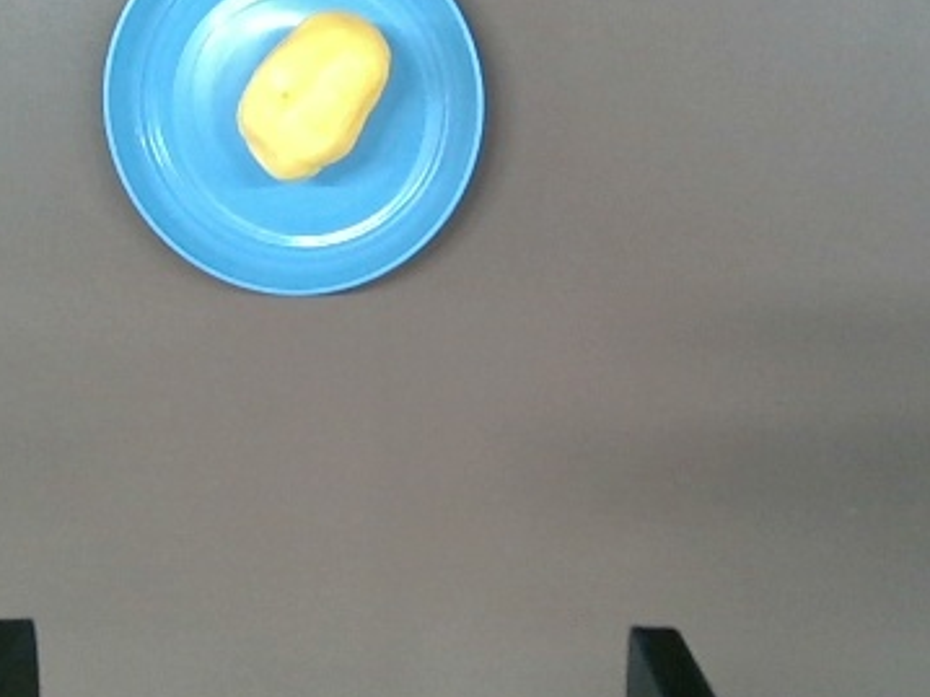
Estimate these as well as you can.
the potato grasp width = 60 mm.
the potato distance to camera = 491 mm.
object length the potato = 89 mm.
